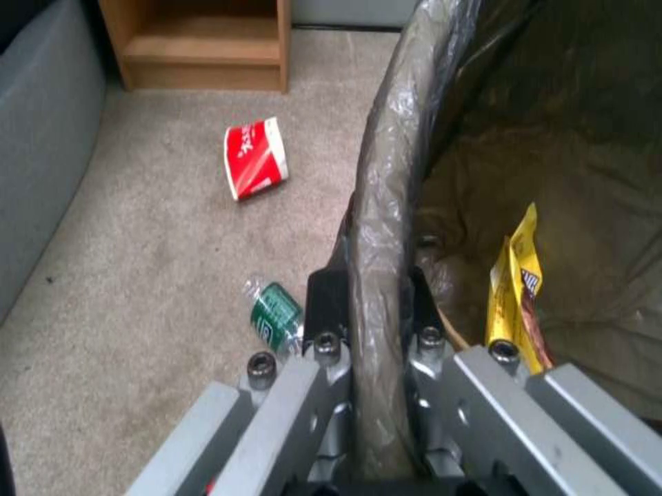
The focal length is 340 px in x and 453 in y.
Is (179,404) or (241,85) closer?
(179,404)

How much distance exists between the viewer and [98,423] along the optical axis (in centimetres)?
42.6

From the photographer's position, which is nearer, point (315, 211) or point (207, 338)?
point (207, 338)

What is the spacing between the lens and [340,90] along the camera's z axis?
0.864 meters

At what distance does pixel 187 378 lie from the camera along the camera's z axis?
1.520 ft

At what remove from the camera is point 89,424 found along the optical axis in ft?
1.391

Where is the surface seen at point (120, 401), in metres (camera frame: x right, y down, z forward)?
(-0.276, 0.145, 0.442)

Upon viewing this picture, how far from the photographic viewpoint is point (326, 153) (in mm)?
720

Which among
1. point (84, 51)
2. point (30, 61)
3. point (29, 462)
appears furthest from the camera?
point (84, 51)

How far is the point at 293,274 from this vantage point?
21.83 inches

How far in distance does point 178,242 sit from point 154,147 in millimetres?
224

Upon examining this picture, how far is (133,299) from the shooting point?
1.690 feet

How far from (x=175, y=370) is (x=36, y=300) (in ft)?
0.742

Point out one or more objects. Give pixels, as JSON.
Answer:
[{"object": "yellow snack wrapper", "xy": [516, 289]}, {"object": "clear plastic bottle", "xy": [276, 319]}]

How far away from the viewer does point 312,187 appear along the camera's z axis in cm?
66.6

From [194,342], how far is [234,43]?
602 millimetres

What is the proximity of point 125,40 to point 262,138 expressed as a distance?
1.504ft

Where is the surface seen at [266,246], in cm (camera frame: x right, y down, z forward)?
(-11.2, -0.8, 58.4)
